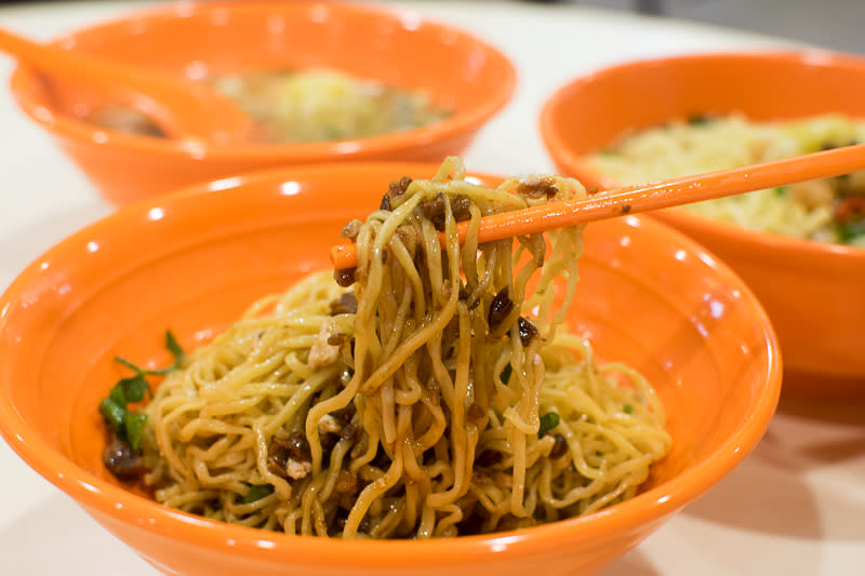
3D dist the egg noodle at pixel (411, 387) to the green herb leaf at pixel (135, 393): 83mm
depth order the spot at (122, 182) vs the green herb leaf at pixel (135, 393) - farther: The spot at (122, 182)
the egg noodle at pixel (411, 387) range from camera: 280mm
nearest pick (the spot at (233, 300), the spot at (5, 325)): The spot at (5, 325)
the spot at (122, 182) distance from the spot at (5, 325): 108mm
